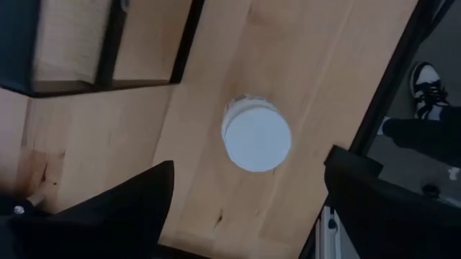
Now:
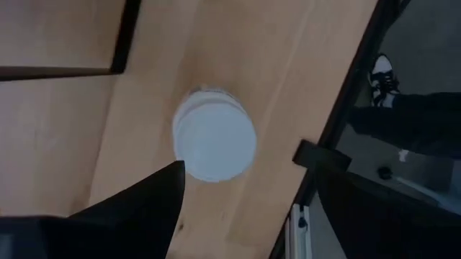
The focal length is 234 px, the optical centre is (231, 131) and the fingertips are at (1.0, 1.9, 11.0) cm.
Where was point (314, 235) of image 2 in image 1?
[344, 238]
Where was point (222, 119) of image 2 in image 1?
[263, 120]
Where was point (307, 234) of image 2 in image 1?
[337, 235]
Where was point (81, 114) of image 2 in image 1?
[144, 117]
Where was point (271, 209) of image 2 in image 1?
[303, 208]
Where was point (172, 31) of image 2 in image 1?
[221, 48]
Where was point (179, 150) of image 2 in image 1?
[228, 148]
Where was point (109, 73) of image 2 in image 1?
[168, 83]
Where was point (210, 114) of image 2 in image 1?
[255, 116]
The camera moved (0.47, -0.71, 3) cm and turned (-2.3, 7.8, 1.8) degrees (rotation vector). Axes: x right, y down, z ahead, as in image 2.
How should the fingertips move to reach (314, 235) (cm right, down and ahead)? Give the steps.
Same point in image 1: (344, 238)
Lens distortion: small
With the camera's turn undone = (344, 238) rotated by (2.3, -7.8, -1.8) degrees = (308, 219)
Parallax in y = 219 - 235 = -16 px
Pixels from centre = 219 - 131 = 88 px
Depth = (focal length · move down - pixels from centre · move ahead) / parallax = (234 · (-0.71) - 88 · 3) / (-16) = (-166.14 - 264) / (-16) = -430.14 / (-16) = 26.9 cm
Right of the camera ≈ 9.6 cm
Down from the camera ≈ 12.1 cm
From the fingertips = (right, down, depth) - fingertips = (9.6, 12.1, 26.9) - (1.0, 1.9, 11.0) = (8.6, 10.2, 15.9) cm
Between the fingers? no
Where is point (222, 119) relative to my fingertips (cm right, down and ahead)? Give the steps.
Same point in image 1: (263, 120)
Lens distortion: small
With the camera's turn undone = (263, 120) rotated by (2.3, -7.8, -1.8) degrees = (230, 110)
Parallax in y = 110 - 119 = -9 px, too small to triangulate
Estimated depth ≈ 12.1 cm
Right of the camera = (x - centre x) · depth / focal length = (222 - 231) · 12.1 / 234 = -0.5 cm
Down from the camera = (y - centre y) · depth / focal length = (119 - 131) · 12.1 / 234 = -0.6 cm
From the fingertips = (right, down, depth) - fingertips = (-0.5, -0.6, 12.1) - (1.0, 1.9, 11.0) = (-1.5, -2.5, 1.1) cm
Between the fingers? no
